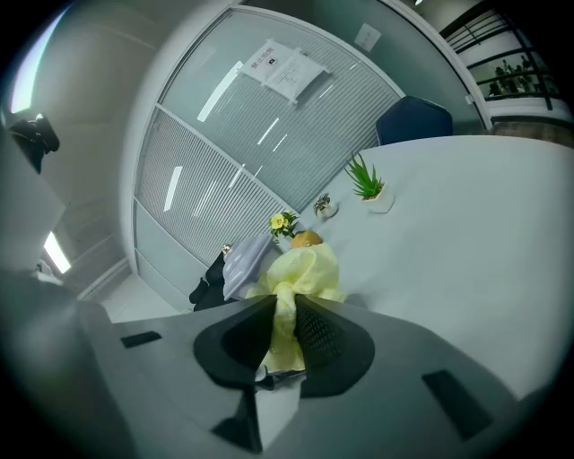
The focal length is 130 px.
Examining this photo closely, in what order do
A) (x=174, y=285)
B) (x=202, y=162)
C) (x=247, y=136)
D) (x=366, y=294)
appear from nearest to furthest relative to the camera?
(x=366, y=294)
(x=247, y=136)
(x=202, y=162)
(x=174, y=285)

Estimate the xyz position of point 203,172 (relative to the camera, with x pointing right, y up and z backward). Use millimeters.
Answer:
(-638, 436, -923)

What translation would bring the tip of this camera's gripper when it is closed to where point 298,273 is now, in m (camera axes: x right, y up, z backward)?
(0.019, 0.013, -0.007)

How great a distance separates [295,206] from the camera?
36.92 inches

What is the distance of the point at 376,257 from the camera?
0.20 metres

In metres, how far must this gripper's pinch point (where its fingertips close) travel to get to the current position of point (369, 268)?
0.18

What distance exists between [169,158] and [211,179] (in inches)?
20.18

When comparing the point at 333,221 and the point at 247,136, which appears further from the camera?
the point at 247,136

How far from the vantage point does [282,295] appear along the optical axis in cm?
10.5

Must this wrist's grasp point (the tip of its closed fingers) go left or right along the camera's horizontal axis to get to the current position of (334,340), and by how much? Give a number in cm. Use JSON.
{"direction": "right", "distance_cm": 3.3}

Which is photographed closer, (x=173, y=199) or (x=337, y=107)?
(x=337, y=107)

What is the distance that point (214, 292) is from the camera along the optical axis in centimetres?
108.7

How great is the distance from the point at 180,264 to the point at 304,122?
1985 mm

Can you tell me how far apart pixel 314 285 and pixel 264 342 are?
0.06 metres

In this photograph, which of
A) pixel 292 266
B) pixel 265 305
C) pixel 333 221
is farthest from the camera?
pixel 333 221

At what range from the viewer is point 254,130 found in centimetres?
75.8

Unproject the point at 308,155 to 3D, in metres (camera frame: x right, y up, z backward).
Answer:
(0.153, 0.456, -0.783)

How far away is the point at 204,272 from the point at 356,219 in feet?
5.43

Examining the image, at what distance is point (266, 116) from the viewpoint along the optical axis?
2.334 ft

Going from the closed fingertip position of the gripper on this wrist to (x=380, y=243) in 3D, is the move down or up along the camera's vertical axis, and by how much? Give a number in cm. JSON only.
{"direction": "up", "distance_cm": 2.6}

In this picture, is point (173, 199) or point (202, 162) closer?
point (202, 162)

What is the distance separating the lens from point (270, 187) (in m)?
0.91

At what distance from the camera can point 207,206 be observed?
3.415 ft

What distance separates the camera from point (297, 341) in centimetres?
9.7

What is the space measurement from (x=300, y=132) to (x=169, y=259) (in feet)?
6.81

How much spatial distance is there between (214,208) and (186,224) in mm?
421

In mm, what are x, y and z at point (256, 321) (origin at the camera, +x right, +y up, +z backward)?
(-18, -60, -76)
